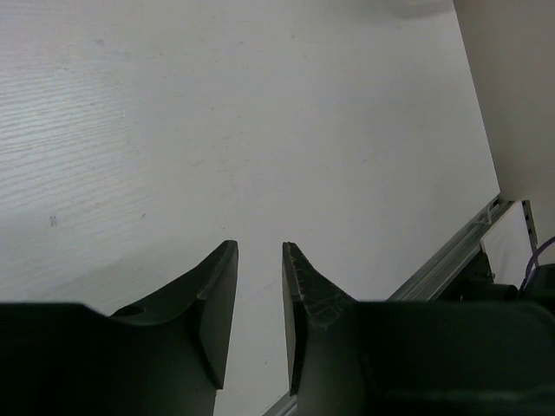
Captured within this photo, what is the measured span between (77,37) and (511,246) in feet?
2.285

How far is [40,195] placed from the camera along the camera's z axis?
0.640 ft

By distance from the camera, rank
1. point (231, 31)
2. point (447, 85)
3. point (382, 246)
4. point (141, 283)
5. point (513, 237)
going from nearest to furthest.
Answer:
point (141, 283)
point (231, 31)
point (382, 246)
point (447, 85)
point (513, 237)

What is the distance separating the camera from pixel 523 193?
622 mm

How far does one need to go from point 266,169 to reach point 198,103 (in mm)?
77

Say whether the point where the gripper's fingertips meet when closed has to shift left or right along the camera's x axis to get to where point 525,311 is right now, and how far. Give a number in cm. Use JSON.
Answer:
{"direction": "right", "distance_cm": 3.1}

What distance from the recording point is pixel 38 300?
7.51 inches

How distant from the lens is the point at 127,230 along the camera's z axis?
0.222 meters

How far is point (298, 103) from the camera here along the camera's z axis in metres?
0.323

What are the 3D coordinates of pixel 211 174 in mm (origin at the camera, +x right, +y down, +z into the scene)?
(-46, -28, 262)

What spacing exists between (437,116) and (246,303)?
393 mm

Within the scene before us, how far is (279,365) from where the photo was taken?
11.28 inches

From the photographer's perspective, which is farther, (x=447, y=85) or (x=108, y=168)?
(x=447, y=85)

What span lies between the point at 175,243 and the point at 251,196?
7.5 cm

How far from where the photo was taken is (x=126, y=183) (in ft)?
0.735

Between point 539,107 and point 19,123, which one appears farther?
point 539,107

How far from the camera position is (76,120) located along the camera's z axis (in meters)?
0.209

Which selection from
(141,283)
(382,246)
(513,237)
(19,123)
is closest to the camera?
(19,123)

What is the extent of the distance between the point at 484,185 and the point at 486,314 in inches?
24.76

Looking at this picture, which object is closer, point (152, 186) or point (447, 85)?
point (152, 186)

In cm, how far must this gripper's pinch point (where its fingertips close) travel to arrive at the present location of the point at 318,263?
18.3

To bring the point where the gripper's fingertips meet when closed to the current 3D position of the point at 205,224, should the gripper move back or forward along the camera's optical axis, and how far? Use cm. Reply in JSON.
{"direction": "forward", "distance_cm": 10.6}

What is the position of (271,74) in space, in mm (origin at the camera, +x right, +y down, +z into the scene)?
(1, -123, 306)

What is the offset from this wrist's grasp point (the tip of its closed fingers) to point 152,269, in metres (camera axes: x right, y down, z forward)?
(-0.075, 0.022, 0.080)

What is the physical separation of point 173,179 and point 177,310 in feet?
0.597

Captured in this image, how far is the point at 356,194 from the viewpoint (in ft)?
1.191

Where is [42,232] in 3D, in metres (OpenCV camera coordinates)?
(-0.132, 0.012, 0.194)
